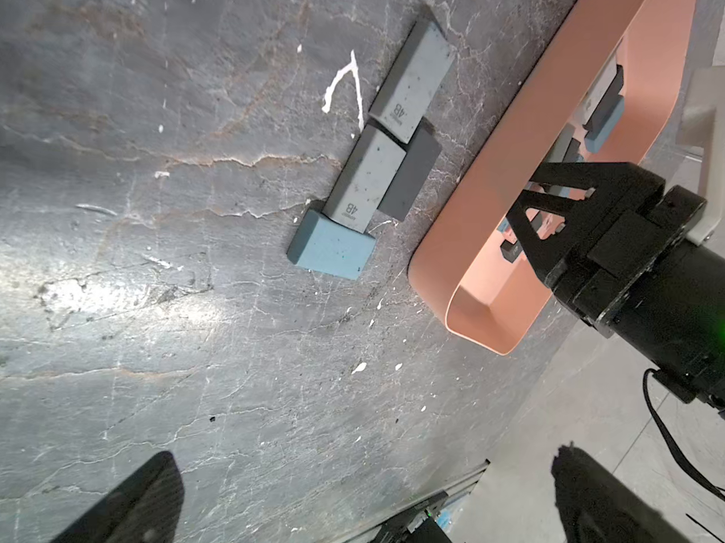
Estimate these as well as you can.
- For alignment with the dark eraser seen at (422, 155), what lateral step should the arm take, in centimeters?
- Right by 2.8 centimeters.
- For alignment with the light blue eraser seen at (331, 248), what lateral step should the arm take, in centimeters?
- Left by 1.9 centimeters.
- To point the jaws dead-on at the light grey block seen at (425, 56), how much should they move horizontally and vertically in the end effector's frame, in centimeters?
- Right by 2.5 centimeters, up by 8.6 centimeters.
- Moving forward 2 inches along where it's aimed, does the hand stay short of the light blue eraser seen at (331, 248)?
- Yes.
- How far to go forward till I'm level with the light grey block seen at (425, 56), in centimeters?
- 12.7 centimeters.
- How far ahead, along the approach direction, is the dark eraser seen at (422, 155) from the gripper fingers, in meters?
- 0.138 meters.
